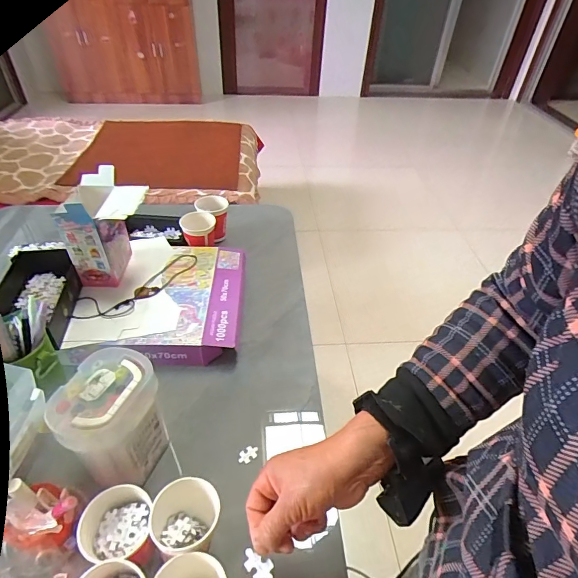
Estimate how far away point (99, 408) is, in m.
0.433
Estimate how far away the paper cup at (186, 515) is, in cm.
43.9
